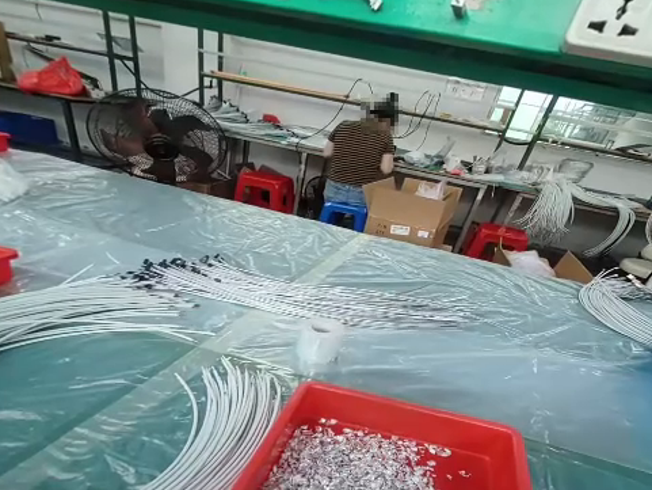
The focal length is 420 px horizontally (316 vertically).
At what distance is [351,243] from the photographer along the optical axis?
1115 millimetres

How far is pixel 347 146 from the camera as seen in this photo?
2662 millimetres

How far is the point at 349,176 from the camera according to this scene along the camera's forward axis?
8.754 ft

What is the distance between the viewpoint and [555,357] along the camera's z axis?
0.65 meters

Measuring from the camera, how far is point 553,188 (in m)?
2.54

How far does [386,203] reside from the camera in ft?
5.46

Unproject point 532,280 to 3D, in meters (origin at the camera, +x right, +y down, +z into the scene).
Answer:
(0.520, 0.117, 1.014)

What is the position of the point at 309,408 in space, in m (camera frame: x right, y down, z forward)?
(-0.018, 0.245, 0.445)

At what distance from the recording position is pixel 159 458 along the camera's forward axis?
0.38m

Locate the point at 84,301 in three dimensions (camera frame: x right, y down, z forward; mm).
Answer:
(-343, 115, 642)

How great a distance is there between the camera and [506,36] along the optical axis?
1.086 ft

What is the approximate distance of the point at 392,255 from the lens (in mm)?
1061
